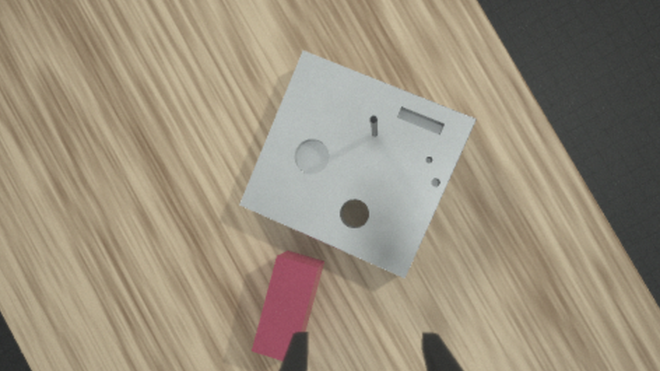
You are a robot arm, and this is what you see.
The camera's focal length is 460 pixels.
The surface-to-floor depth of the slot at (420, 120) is 0.011 meters.
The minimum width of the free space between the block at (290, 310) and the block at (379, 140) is 0.018 meters.
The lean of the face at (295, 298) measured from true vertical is 90°.
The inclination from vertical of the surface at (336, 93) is 90°.
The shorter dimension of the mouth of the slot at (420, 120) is 0.009 meters.
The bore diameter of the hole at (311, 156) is 0.028 meters.
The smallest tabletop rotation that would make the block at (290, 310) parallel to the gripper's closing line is 75°.
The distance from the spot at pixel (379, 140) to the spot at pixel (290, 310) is 0.151 meters.
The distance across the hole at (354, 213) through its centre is 0.023 meters.
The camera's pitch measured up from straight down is 7°.
